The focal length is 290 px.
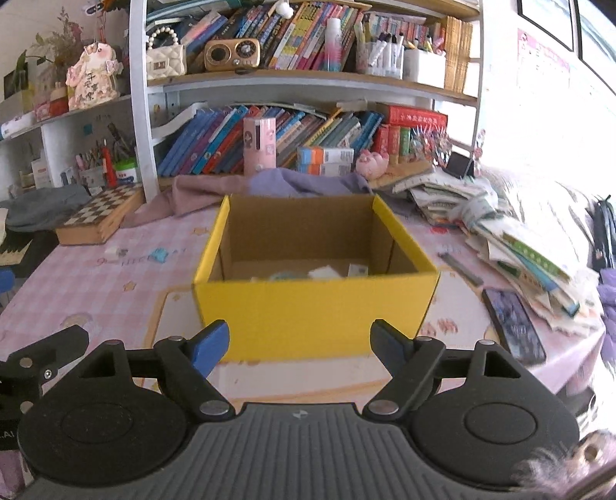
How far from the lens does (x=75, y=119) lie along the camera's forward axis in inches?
29.54

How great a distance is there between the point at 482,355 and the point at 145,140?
79.6cm

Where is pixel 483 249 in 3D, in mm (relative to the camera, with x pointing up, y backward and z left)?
(15, -519, -392)

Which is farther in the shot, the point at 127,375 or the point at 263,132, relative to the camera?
the point at 263,132

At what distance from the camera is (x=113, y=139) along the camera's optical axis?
0.838 meters

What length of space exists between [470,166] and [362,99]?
0.397 meters

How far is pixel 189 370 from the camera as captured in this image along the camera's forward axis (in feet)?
0.230

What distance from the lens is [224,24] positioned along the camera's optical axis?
1.837 ft

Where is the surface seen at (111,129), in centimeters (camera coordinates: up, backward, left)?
(42.9, -75.4, 63.3)

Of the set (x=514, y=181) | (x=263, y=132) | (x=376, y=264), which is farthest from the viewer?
(x=514, y=181)

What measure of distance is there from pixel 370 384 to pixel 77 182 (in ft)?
3.652

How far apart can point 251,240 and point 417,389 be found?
0.430 metres

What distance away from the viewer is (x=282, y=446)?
4.4 cm

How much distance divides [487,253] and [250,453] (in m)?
0.610

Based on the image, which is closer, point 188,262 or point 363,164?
point 188,262

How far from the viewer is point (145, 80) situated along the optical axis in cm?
54.9

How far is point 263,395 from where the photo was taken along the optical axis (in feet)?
0.924

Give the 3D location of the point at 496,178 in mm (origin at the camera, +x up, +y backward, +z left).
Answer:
(309, -917, -791)

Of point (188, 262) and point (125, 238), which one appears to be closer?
point (188, 262)

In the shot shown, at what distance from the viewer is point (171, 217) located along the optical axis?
25.02 inches

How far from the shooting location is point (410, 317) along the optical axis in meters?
0.298

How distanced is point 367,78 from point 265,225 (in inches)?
19.14

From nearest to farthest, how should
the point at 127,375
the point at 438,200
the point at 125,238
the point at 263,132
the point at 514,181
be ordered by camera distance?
the point at 127,375 < the point at 125,238 < the point at 438,200 < the point at 263,132 < the point at 514,181
